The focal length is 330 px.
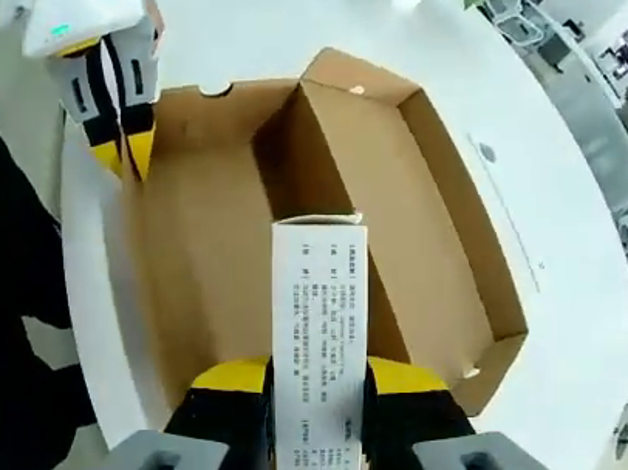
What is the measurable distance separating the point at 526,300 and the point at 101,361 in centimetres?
52.3

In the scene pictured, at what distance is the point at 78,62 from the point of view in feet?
0.50

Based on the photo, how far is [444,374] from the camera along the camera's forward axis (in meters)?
0.23

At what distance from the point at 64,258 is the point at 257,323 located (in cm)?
18.5

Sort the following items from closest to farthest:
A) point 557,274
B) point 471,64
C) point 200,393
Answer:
point 200,393
point 557,274
point 471,64

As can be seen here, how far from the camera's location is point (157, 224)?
0.26m

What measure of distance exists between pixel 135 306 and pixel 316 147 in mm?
204

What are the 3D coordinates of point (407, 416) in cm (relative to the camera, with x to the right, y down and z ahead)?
(2.4, 4.7, 7.2)

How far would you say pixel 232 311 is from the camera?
0.26 metres

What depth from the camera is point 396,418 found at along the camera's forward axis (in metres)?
0.07

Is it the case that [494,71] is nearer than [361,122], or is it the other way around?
[361,122]

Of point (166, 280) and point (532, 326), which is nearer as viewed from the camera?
point (166, 280)

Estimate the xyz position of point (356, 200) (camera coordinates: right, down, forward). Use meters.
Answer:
(0.032, -0.026, 0.241)

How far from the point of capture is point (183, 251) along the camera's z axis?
0.865ft

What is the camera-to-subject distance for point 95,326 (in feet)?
0.72

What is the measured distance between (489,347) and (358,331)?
26.0 cm

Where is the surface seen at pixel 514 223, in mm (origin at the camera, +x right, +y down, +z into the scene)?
(320, -14, 451)

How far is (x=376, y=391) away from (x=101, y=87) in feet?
0.80

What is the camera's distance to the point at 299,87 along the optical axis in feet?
0.88

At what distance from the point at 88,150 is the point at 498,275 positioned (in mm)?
437

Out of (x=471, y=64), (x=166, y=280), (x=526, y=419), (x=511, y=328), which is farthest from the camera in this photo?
(x=471, y=64)

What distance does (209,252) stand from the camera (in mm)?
273
